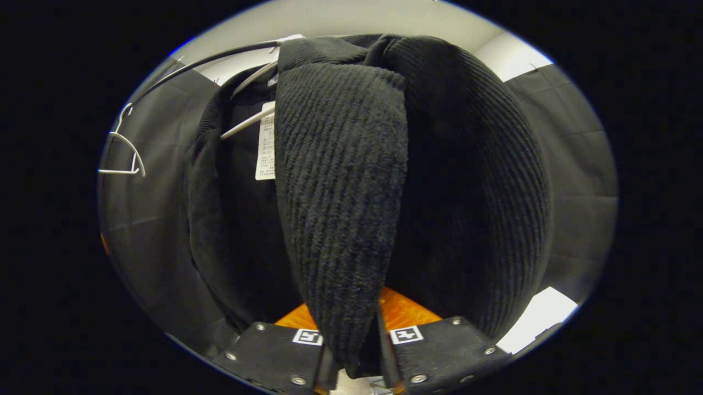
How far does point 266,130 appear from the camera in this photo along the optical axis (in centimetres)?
14.2

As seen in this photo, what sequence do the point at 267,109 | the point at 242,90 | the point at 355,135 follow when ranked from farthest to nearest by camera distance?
the point at 242,90 → the point at 267,109 → the point at 355,135

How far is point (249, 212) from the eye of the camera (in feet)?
0.56

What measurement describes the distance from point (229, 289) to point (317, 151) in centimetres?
19.0

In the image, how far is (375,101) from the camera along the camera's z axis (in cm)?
5.2

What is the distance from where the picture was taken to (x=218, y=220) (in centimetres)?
13.8

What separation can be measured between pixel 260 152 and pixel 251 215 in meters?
0.08

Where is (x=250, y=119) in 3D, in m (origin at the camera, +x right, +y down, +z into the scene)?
(-0.104, -0.095, 0.138)

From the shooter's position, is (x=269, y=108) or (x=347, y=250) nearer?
(x=347, y=250)

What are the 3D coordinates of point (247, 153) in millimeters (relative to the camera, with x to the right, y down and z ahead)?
(-118, -62, 165)

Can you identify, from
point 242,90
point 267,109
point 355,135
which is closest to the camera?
point 355,135

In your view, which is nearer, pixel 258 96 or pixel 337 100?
pixel 337 100

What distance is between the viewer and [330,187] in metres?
0.05

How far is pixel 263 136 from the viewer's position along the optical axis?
14.4 centimetres

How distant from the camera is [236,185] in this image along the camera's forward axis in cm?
16.4

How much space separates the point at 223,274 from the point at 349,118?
19.3 centimetres

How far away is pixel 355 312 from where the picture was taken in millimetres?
57

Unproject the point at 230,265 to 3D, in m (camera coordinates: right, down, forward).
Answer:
(-0.129, 0.077, 0.140)

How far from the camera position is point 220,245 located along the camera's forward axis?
0.13 m

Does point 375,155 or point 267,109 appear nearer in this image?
point 375,155

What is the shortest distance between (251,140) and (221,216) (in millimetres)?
101

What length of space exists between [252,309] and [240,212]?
13.6 cm

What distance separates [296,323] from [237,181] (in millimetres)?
170
